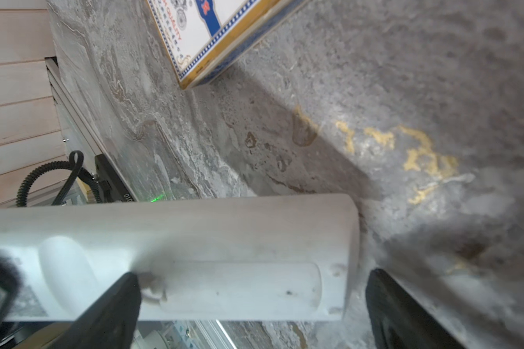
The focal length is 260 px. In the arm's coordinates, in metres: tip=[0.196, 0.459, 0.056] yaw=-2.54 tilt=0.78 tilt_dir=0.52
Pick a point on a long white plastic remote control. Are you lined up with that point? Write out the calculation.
Long white plastic remote control: pixel (218, 230)
Going straight down, the gripper lands at: (248, 285)
Offset right in the image ~ -0.010 m
Offset up in the image ~ 0.020 m
Image right, in the arm's axes = (cos(yaw), sin(yaw)) = (cos(-2.54), sin(-2.54)) = (-0.824, -0.566)
Image up, in the arm's axes = (-sin(yaw), cos(yaw)) = (0.566, -0.824)
Move = offset right * image right + offset up * image up = -0.010 * (-0.824, -0.566) + 0.020 * (0.566, -0.824) = (0.020, -0.011) m
New position = tip + move = (0.196, 0.459) + (0.020, -0.011) = (0.216, 0.448) m
Length of the move = sqrt(0.020**2 + (-0.011)**2) = 0.023 m
Lined up (within 0.02 m)? 0.023 >= 0.02, so no
